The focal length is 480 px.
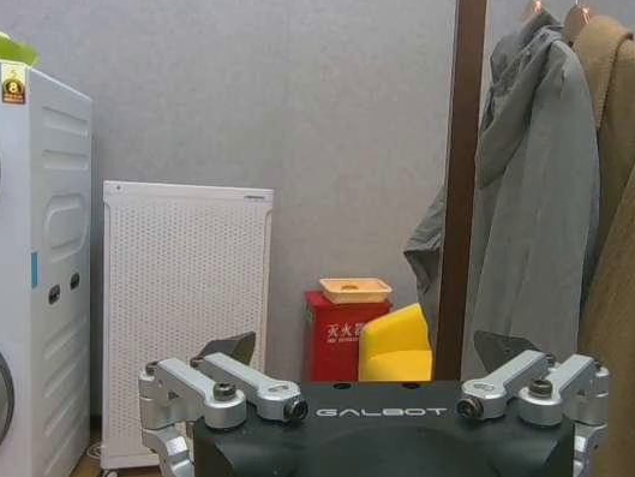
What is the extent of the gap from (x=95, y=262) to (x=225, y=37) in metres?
1.032

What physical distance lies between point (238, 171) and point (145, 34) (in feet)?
2.096

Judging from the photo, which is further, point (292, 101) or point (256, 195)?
point (292, 101)

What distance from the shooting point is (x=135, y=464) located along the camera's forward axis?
1686 millimetres

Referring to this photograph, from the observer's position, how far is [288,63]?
2015mm

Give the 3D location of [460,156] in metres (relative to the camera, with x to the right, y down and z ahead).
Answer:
(0.202, -0.115, 0.657)

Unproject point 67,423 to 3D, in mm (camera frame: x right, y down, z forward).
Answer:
(-821, 610, 1598)

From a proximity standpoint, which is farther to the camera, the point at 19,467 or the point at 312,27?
the point at 312,27

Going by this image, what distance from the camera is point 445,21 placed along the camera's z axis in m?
2.085

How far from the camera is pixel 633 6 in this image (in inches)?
78.91

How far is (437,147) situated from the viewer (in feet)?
7.245

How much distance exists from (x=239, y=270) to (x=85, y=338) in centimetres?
63.1

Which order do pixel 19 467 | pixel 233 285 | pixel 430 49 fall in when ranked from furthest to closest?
pixel 430 49 > pixel 233 285 > pixel 19 467

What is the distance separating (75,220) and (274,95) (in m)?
0.930

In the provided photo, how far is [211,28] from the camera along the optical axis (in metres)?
1.930

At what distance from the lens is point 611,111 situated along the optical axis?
0.475 m

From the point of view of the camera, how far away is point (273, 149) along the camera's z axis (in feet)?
6.739

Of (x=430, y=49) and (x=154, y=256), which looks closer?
(x=154, y=256)

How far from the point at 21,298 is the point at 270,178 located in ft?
3.509

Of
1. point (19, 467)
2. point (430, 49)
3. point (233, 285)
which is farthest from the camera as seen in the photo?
point (430, 49)

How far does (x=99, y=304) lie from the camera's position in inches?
71.42

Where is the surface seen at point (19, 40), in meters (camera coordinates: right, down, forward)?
(-1.083, -0.723, 1.758)

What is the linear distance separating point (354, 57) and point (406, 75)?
25.6 centimetres
